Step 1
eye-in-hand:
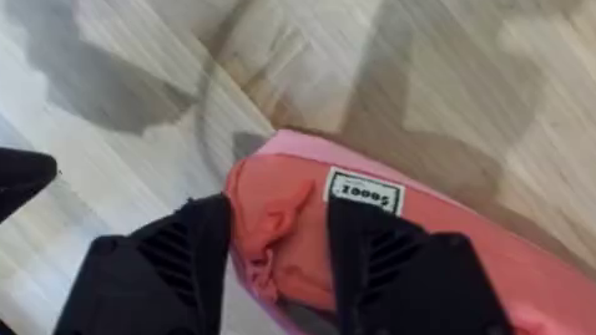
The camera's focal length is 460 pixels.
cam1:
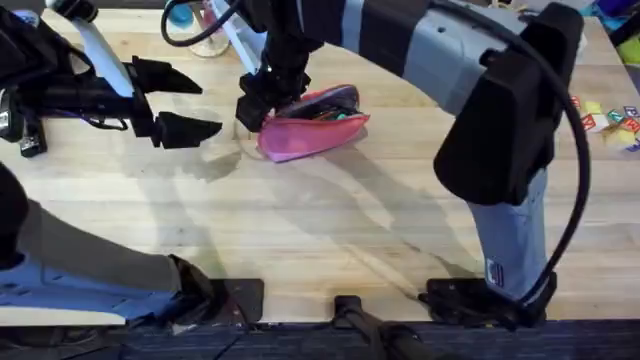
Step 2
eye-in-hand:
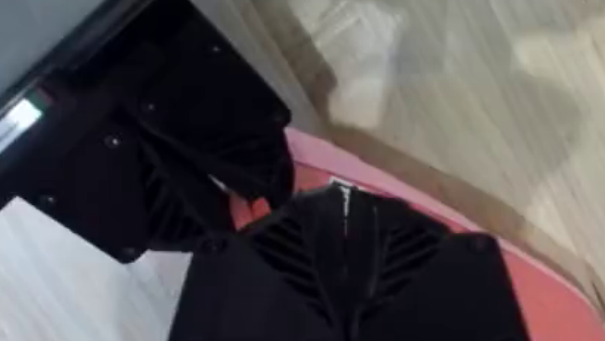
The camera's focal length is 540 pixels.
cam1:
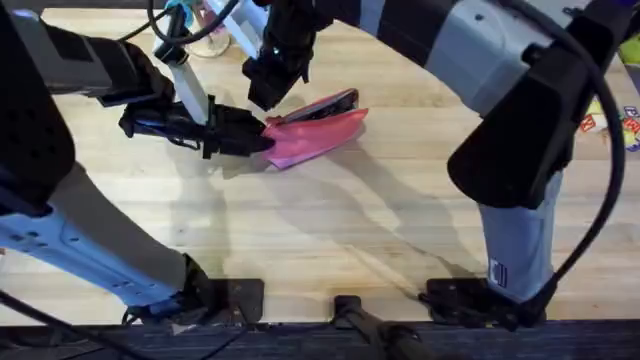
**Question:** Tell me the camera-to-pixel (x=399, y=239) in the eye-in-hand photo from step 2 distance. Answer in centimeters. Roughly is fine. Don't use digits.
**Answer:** Seventeen centimetres.

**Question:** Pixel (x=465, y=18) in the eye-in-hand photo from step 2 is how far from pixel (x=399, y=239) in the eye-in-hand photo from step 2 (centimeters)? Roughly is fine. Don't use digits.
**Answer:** Fifteen centimetres.

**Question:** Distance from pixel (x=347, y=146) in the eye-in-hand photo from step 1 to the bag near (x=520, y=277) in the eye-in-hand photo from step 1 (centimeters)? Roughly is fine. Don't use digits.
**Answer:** Eleven centimetres.

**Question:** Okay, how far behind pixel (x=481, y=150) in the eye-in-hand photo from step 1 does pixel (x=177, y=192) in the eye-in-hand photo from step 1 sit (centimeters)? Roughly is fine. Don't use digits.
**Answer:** Four centimetres.

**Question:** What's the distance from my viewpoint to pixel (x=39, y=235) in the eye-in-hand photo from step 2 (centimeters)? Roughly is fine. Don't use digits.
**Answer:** Thirty-five centimetres.

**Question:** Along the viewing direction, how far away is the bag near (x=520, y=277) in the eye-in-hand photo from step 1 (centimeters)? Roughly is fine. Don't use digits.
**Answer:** Twenty-one centimetres.

